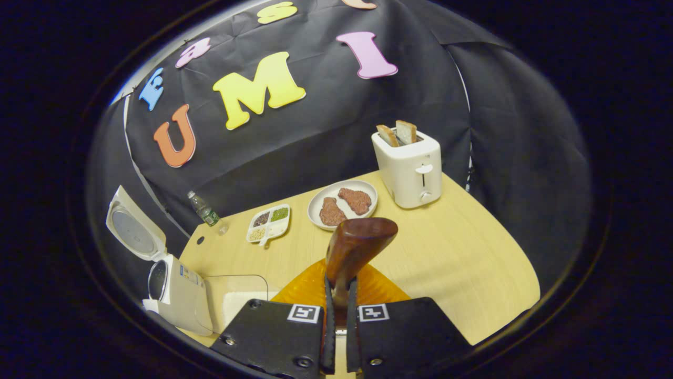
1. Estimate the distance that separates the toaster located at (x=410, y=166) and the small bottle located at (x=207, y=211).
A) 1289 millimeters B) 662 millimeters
B
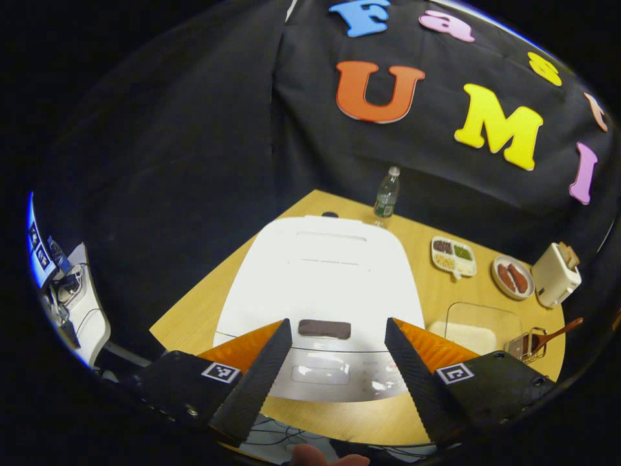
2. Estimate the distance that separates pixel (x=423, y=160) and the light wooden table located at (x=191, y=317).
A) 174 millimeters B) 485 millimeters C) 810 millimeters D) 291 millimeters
C
